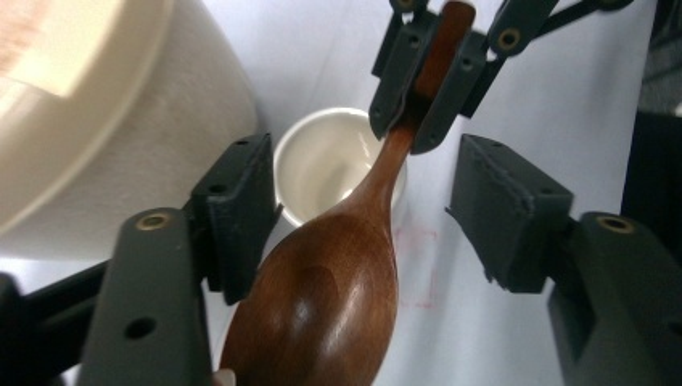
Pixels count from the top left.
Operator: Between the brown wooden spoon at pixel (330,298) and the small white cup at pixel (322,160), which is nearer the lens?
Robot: brown wooden spoon
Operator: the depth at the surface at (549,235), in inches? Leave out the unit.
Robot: 3.0
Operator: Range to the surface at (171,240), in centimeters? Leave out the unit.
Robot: 6.9
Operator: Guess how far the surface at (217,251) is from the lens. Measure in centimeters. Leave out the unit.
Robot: 8.1
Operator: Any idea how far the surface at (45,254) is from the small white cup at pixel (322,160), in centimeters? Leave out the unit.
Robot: 13.7
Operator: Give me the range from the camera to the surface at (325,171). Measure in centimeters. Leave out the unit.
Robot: 19.3
